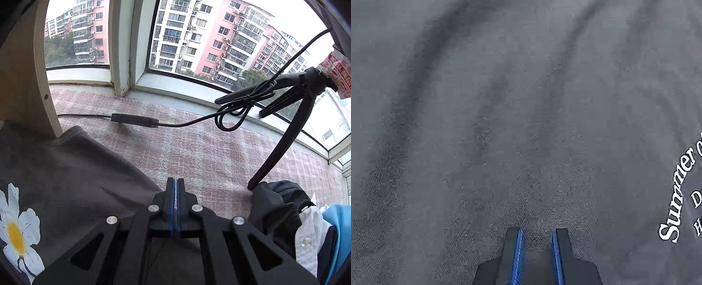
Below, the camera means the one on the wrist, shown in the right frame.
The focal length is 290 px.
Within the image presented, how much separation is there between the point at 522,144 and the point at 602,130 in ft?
0.157

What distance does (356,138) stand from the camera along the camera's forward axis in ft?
0.396

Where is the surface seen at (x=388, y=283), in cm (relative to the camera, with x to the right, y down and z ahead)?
(-6.5, 6.4, 11.3)

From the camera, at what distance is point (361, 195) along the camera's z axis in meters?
0.119

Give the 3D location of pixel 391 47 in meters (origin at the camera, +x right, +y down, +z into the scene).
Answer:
(-0.070, -0.050, 0.134)

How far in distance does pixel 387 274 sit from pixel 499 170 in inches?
2.93

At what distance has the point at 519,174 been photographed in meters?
0.139

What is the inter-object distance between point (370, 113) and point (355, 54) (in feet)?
0.136

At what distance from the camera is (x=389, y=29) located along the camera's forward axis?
0.138m

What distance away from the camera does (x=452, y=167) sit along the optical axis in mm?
134

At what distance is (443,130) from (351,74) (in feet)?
0.202

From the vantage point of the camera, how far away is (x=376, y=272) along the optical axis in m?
0.113

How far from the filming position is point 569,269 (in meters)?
0.087

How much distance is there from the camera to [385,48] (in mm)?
134

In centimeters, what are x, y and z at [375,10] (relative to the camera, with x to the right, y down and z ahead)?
(-8.9, -7.9, 14.2)

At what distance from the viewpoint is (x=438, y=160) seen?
13.3cm

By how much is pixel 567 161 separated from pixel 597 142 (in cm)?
2.2

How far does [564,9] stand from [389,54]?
116 mm
